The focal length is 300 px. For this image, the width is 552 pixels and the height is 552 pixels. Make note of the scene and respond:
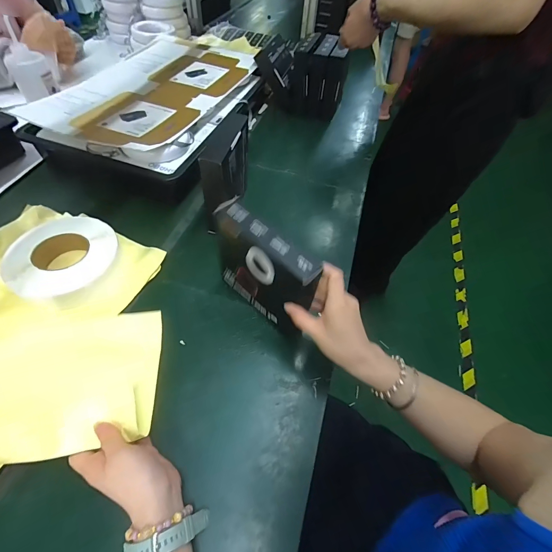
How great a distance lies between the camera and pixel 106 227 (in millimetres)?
517

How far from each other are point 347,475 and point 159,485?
29.4cm

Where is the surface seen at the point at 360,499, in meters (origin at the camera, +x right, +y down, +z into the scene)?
(0.122, 0.322, 0.427)

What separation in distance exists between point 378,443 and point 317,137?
717 mm

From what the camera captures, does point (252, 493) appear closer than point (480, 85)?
Yes

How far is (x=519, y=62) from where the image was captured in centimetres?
56.6

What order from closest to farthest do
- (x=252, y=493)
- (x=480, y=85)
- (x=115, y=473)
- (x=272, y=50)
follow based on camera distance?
(x=115, y=473) → (x=252, y=493) → (x=480, y=85) → (x=272, y=50)

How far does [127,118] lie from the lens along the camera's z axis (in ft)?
1.99

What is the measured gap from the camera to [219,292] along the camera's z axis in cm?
48.1

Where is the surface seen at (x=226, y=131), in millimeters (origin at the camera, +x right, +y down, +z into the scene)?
(-82, -240, 494)

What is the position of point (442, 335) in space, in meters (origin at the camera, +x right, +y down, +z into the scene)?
(0.757, 0.269, 1.344)

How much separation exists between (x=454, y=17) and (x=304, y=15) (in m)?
0.79

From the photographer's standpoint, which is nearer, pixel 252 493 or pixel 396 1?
pixel 252 493

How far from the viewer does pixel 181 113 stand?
0.63 metres

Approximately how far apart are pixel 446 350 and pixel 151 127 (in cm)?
135.8

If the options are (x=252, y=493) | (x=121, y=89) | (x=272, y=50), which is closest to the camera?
(x=252, y=493)

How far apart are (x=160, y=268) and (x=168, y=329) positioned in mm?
113

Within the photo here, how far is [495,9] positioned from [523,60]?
17.8 centimetres

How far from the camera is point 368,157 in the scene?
743 mm

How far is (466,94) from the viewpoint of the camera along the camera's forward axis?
0.63 metres

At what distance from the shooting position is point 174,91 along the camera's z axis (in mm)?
693

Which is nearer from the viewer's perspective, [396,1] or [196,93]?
[396,1]

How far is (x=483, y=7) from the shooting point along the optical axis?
0.46 meters
